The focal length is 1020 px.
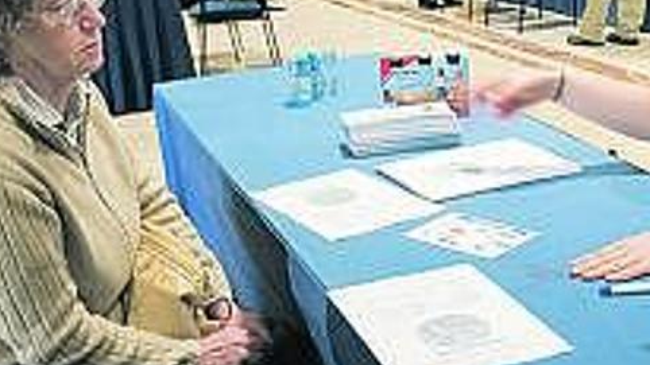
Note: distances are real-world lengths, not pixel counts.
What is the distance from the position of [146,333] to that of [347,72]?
136 centimetres

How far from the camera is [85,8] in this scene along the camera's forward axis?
1815 millimetres

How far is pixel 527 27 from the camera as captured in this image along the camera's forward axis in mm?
7377

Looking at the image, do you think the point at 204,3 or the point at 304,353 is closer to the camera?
the point at 304,353

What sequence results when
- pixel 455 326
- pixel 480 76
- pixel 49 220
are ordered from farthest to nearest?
pixel 480 76 → pixel 49 220 → pixel 455 326

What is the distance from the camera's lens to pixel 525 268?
152 centimetres

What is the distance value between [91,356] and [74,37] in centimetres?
54

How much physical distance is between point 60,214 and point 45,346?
21cm

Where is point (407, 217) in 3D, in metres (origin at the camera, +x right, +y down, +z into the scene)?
(0.14, 0.06, 1.76)

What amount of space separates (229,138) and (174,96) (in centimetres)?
55

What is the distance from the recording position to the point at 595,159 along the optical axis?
2001 millimetres

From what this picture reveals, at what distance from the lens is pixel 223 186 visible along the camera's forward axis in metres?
2.25

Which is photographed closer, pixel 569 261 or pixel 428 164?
pixel 569 261

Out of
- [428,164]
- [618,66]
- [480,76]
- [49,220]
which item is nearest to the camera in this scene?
[49,220]

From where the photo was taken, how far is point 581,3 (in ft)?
23.8

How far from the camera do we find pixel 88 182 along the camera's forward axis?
5.80 feet

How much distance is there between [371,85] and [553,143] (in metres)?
0.73

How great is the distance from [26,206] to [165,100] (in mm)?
1346

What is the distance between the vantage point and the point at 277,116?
2536 mm

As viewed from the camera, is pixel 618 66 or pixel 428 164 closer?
pixel 428 164

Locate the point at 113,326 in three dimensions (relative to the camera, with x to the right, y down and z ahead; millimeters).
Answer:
(-339, 233, 1682)

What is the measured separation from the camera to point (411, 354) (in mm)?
1285

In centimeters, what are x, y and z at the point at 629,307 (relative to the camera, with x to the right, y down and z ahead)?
(41, 17, 137)
